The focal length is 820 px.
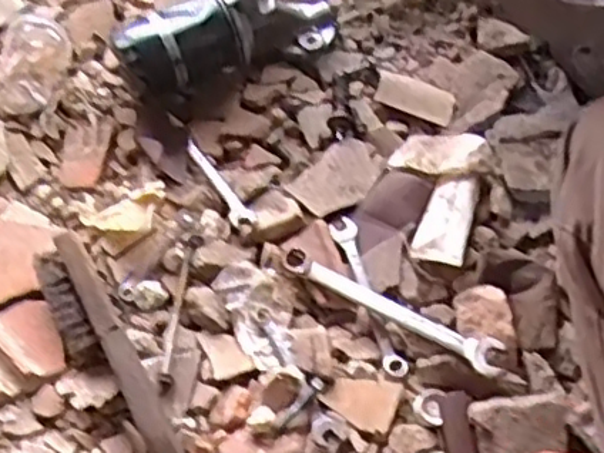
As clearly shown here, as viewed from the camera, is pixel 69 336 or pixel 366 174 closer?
pixel 69 336

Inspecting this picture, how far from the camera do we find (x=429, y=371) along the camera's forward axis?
0.682 meters

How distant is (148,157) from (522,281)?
359 mm

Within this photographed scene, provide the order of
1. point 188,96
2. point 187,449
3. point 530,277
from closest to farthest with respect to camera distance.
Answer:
point 187,449, point 530,277, point 188,96

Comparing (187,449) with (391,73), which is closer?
(187,449)

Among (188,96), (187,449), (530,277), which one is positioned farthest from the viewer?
(188,96)

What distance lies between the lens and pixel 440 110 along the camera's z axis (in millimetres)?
805

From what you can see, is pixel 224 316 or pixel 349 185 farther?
pixel 349 185

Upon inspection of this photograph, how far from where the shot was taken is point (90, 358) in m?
0.671

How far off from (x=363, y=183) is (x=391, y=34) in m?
0.204

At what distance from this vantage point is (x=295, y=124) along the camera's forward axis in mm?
808

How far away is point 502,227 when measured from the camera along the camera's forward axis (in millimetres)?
751

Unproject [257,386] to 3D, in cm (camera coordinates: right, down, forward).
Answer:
(-3.7, 13.2, 67.3)

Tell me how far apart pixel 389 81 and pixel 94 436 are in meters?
0.447

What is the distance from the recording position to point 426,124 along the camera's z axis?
2.643ft

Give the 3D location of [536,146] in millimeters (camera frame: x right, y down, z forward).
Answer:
(222, -76, 779)

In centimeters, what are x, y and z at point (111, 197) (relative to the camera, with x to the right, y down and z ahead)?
(-18.1, -2.8, 77.7)

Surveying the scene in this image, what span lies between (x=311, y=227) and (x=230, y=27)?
21.1 cm

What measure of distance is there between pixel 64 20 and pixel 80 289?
1.154 ft

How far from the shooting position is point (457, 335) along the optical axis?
68.0 centimetres

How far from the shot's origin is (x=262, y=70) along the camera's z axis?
852mm

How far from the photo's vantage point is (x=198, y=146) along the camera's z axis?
798 mm

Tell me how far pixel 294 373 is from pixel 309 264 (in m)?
0.102
